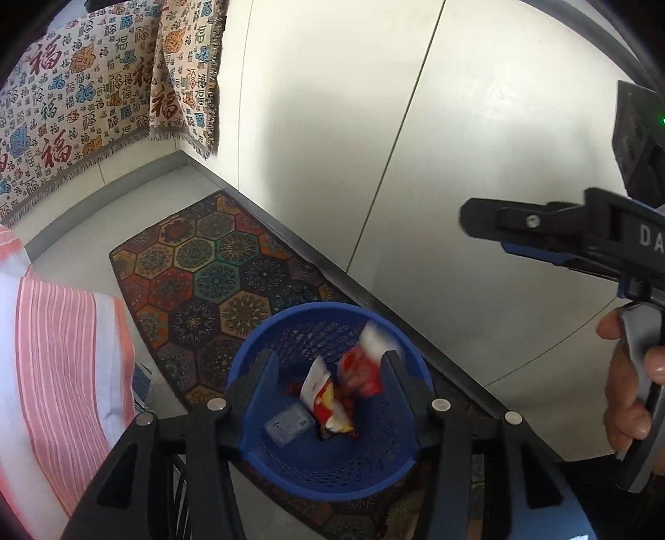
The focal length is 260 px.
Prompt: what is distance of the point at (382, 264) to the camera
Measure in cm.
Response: 50.0

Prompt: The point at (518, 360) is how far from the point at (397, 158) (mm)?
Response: 437

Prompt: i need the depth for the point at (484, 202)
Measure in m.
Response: 0.095

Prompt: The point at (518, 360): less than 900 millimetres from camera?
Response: Yes.

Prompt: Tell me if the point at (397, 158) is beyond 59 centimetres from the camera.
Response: No.

